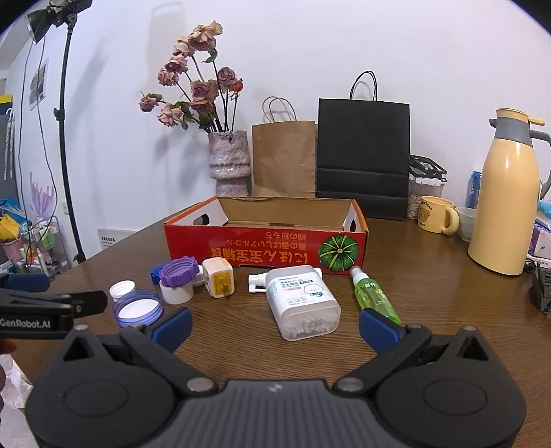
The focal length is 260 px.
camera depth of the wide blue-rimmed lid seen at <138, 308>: 304 millimetres
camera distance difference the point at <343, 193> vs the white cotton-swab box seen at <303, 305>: 441 millimetres
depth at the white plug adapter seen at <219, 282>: 331 millimetres
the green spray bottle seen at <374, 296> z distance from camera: 281 millimetres
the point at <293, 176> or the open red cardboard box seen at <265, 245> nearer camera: The open red cardboard box seen at <265, 245>
